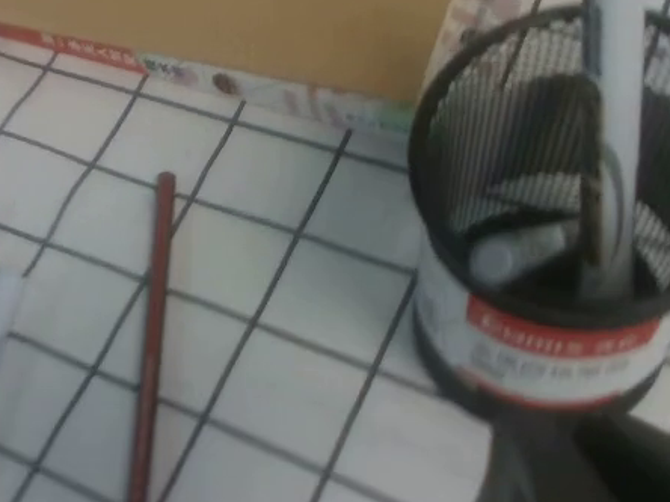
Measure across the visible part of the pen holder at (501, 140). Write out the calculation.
Actual span ≈ 11.6 cm
Edge pixels: (556, 9), (556, 410)
Apparent span = 410 - 9 = 401 px
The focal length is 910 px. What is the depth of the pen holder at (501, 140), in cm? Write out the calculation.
Depth = focal length · actual span / apparent span = 910 · 11.6 / 401 = 26.3 cm
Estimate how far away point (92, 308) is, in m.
0.355
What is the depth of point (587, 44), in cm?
23.9
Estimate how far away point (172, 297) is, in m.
0.350
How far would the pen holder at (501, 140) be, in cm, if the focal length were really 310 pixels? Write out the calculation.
Depth = focal length · actual span / apparent span = 310 · 11.6 / 401 = 9.0 cm
